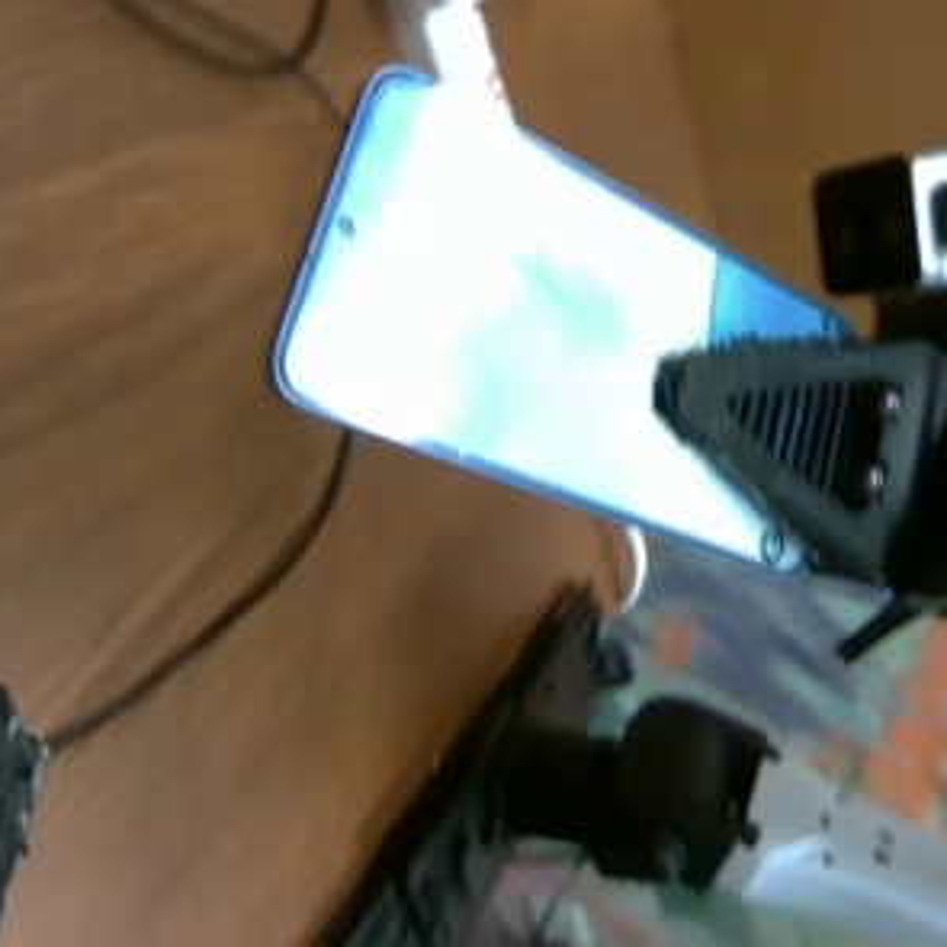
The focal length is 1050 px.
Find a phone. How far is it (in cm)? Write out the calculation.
Position in the image: (505, 287)
Opposite edges: (524, 485), (629, 192)
Apparent size = √((629 − 524)² + (485 − 192)²) = 311 px
True size ≈ 7.4 cm
Depth = focal length × true size ÷ apparent size = 1050 × 7.4 ÷ 311 = 25.0 cm
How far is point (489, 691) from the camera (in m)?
0.630
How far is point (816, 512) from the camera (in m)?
0.263
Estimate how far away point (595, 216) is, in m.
0.247
